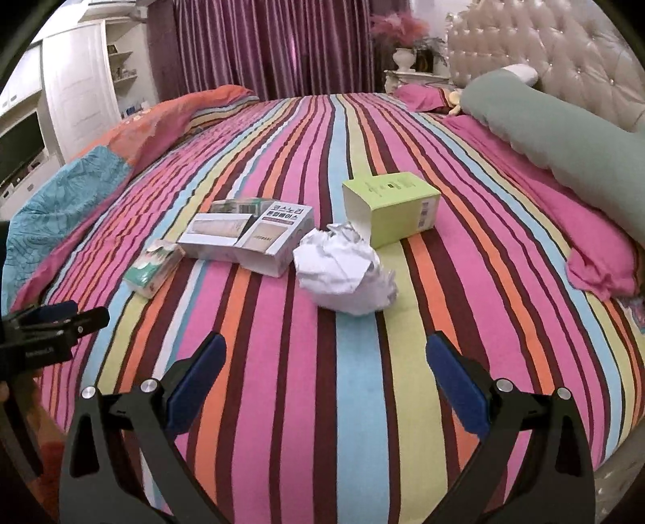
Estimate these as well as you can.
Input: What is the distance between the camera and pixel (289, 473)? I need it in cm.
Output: Estimated at 11.1 cm.
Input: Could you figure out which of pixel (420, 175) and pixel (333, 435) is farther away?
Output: My answer is pixel (420, 175).
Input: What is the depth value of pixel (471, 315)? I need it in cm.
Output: About 17.8 cm from the camera.
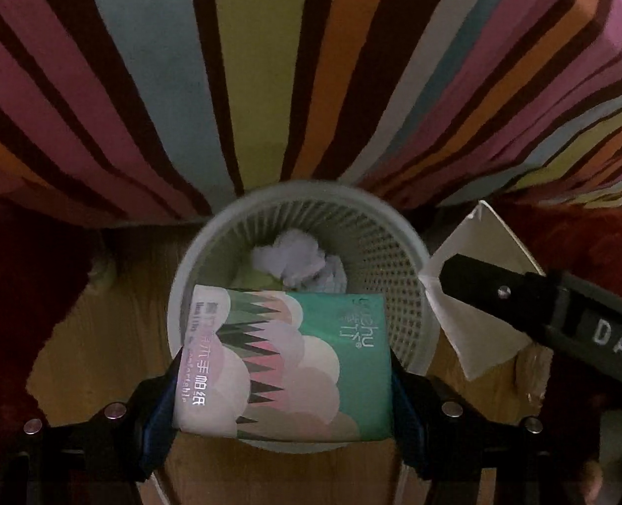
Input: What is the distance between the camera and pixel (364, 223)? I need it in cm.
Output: Estimated at 29.4 cm.
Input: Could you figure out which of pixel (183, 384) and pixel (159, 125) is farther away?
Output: My answer is pixel (159, 125).
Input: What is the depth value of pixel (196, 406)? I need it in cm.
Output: About 7.7 cm from the camera.
